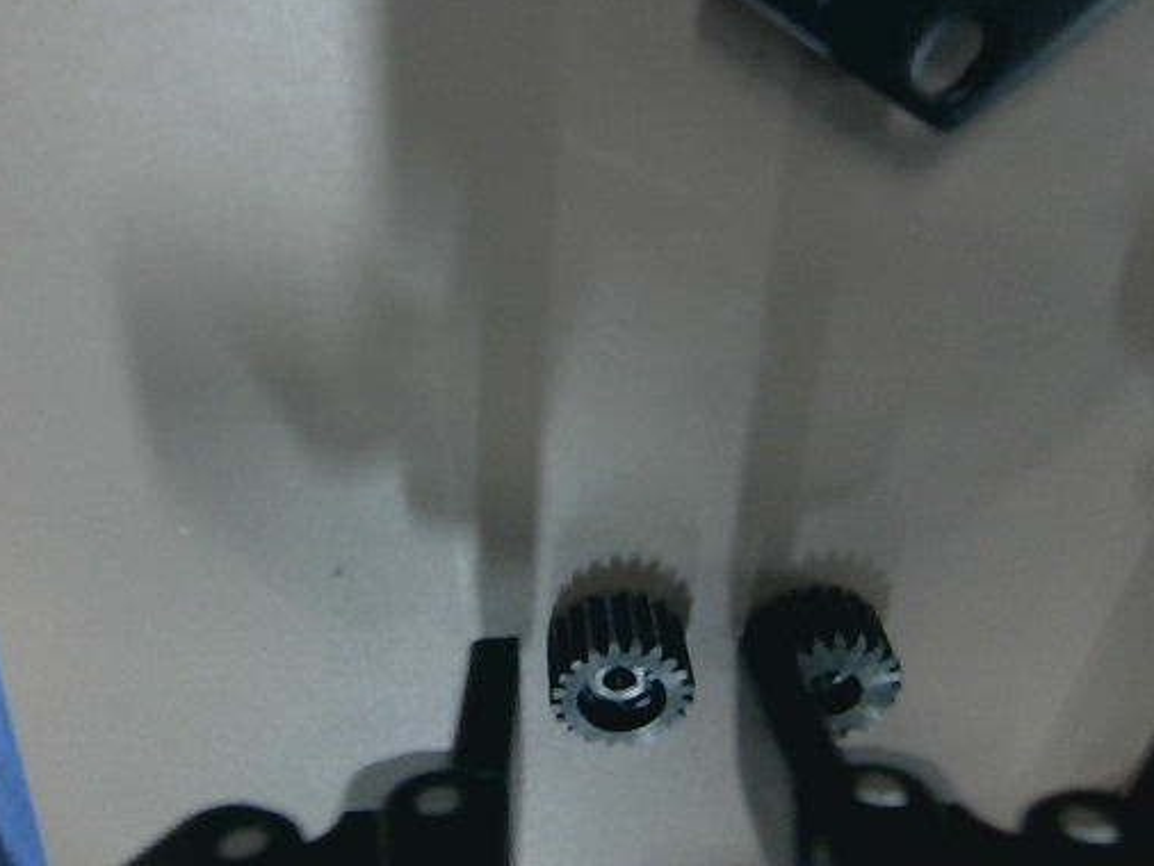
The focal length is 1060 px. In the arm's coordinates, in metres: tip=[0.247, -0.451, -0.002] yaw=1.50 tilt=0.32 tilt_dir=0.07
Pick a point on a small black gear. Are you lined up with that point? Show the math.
Small black gear: pixel (621, 684)
Where the gripper would land: (628, 702)
Gap right in the picture ≈ -0.001 m
Gap up in the picture ≈ 0.003 m
Picture right, in the arm's axes = (cos(yaw), sin(yaw)) = (cos(1.50), sin(1.50)) = (0.071, 0.997)
Picture up, in the arm's axes = (-sin(yaw), cos(yaw)) = (-0.997, 0.071)
Move = gap right × picture right + gap up × picture up = -0.001 × (0.071, 0.997) + 0.003 × (-0.997, 0.071) = (-0.003, -0.001) m
Goal = tip + move = (0.247, -0.451) + (-0.003, -0.001) = (0.244, -0.452) m
Length of the move = √((-0.003)² + (-0.001)²) = 0.003 m
Lined up (within 0.02 m)? 0.003 < 0.02, so yes
